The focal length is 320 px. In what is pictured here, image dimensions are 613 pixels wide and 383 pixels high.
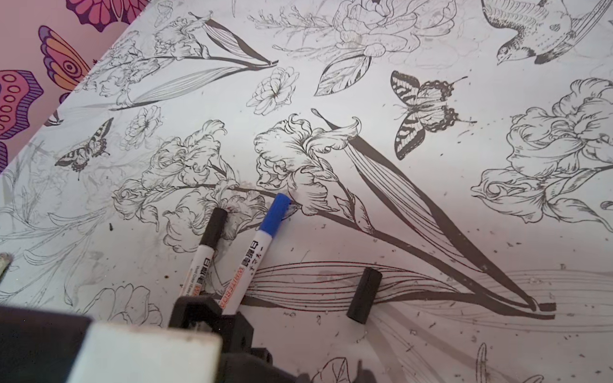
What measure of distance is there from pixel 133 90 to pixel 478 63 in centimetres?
42.9

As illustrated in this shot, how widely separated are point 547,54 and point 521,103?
5.4cm

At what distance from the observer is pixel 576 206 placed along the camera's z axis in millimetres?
197

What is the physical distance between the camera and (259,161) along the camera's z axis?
0.32 m

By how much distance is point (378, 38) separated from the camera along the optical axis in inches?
13.52

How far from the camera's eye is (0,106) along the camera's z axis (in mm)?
532

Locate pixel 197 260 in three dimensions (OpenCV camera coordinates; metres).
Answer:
(-0.089, 0.055, 0.273)

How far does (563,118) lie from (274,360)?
0.882ft

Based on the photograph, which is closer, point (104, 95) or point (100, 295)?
point (100, 295)

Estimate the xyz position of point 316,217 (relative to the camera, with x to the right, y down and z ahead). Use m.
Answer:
(0.009, 0.021, 0.265)

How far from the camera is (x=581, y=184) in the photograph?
20.3 cm

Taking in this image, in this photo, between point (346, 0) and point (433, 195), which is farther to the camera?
point (346, 0)

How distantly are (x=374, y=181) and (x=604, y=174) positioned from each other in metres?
0.16

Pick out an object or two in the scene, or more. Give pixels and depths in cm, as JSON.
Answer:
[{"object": "black pen cap", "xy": [365, 296], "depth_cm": 20.9}]

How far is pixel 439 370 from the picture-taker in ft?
0.60

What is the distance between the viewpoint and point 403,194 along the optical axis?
247 millimetres

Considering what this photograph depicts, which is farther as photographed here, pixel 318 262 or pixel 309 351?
pixel 318 262

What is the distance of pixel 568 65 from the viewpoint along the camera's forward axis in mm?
248
